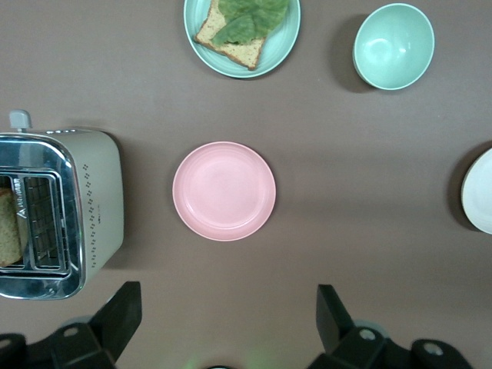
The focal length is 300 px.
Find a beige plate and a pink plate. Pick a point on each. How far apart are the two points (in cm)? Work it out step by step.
Beige plate: at (478, 191), depth ≈ 58.4 cm
Pink plate: at (224, 191), depth ≈ 59.6 cm
Difference across the image ≈ 50.4 cm
Depth difference = 59.6 - 58.4 = 1.2 cm
Total distance = √(difference across the image² + depth difference²) = √(50.4² + 1.2²) = 50.4 cm
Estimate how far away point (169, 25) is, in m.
0.525
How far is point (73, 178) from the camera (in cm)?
40.9
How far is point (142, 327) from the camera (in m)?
0.665
